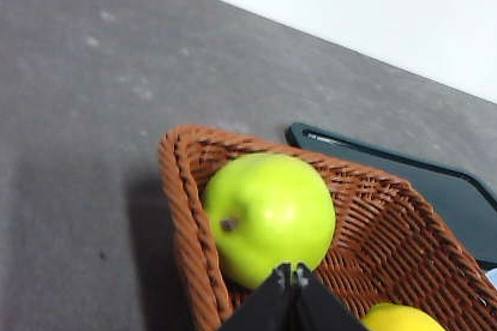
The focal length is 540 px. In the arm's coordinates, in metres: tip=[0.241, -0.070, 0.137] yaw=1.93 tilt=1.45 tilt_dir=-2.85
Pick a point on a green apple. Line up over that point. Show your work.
Green apple: at (269, 216)
Where the gripper would land: below the image
Error right in the image ≈ 0.015 m
Error up in the image ≈ 0.115 m
Image right, in the arm's axes = (cos(yaw), sin(yaw)) = (cos(1.93), sin(1.93)) = (-0.352, 0.936)
Image up, in the arm's axes = (-sin(yaw), cos(yaw)) = (-0.936, -0.352)
Move = error right · image right + error up · image up = 0.015 · (-0.352, 0.936) + 0.115 · (-0.936, -0.352) = (-0.113, -0.026) m
Target = tip + move = (0.241, -0.070) + (-0.113, -0.026) = (0.128, -0.096) m
Distance to move = √((-0.113)² + (-0.026)²) = 0.116 m
Lined up to begin with (within 0.02 m)? 0.116 ≥ 0.02, so no
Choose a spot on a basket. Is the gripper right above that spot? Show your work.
Basket: at (403, 245)
Where the gripper would land: below the image
Error right in the image ≈ 0.130 m
Error up in the image ≈ 0.201 m
Image right, in the arm's axes = (cos(yaw), sin(yaw)) = (cos(1.93), sin(1.93)) = (-0.352, 0.936)
Image up, in the arm's axes = (-sin(yaw), cos(yaw)) = (-0.936, -0.352)
Move = error right · image right + error up · image up = 0.130 · (-0.352, 0.936) + 0.201 · (-0.936, -0.352) = (-0.234, 0.051) m
Target = tip + move = (0.241, -0.070) + (-0.234, 0.051) = (0.007, -0.019) m
Distance to move = √((-0.234)² + 0.051²) = 0.239 m
Lined up (within 0.02 m)? 0.239 ≥ 0.02, so no
